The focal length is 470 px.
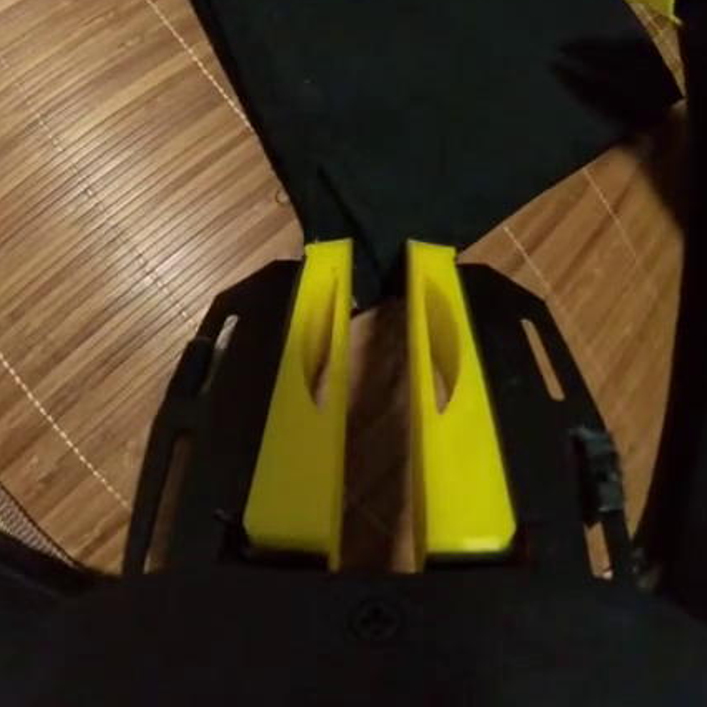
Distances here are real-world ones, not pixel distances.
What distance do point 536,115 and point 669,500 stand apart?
0.334 metres

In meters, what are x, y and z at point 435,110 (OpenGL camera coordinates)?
(0.052, 0.151, -0.264)

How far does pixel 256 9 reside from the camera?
0.737 feet

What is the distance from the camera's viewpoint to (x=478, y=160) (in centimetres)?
27.4

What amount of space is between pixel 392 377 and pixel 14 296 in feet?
0.694

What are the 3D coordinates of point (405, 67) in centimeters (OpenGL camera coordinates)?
(3.2, 17.9, -25.7)

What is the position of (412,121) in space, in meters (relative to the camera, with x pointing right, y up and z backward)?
(0.036, 0.140, -0.260)

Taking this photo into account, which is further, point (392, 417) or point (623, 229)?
point (623, 229)

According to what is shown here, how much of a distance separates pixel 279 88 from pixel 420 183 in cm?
10.1

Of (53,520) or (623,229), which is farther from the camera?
(623,229)

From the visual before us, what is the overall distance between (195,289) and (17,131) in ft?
0.449

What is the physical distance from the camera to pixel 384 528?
274mm

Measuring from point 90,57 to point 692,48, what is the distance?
21.22 inches

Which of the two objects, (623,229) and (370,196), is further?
(623,229)

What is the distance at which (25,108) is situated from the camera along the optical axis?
0.200 m

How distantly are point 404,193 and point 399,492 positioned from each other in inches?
6.94

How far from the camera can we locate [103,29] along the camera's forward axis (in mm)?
208

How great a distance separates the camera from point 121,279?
225 mm

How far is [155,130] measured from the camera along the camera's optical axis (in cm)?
22.4

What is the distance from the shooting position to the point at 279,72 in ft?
0.768

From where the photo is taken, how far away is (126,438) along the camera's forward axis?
0.229 meters
